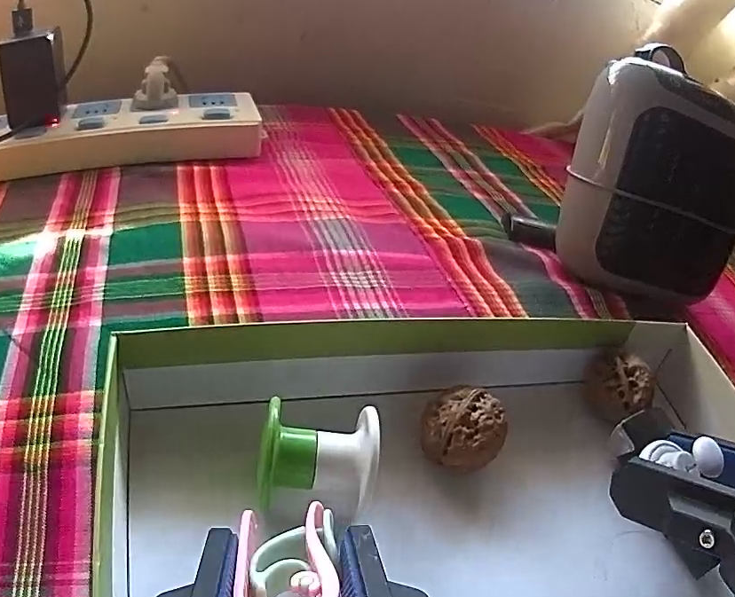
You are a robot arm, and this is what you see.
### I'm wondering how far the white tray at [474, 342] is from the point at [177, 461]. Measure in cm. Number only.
11.1

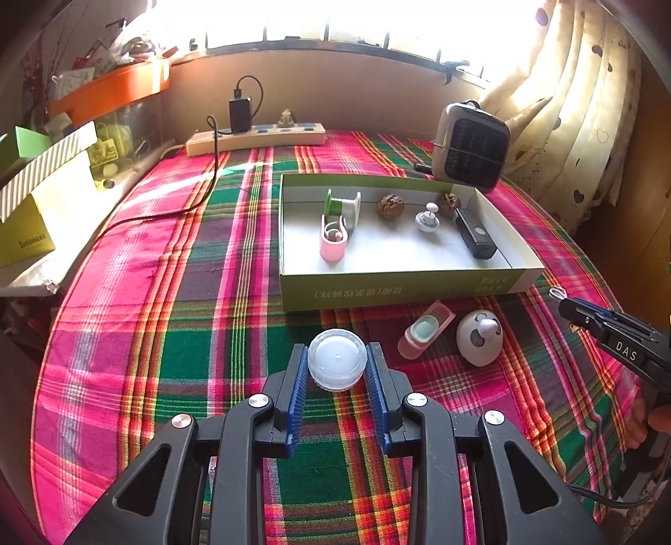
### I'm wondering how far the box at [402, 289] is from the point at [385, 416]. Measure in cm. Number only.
11.2

